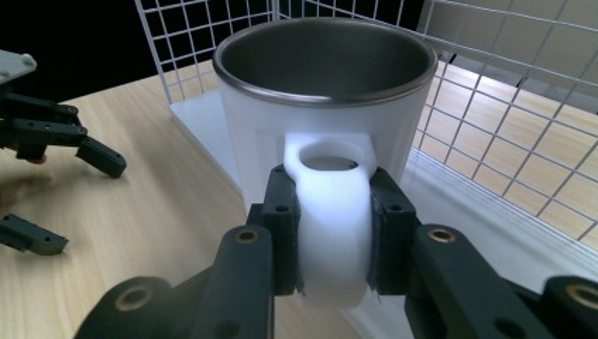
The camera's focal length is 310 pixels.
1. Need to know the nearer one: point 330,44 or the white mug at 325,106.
the white mug at 325,106
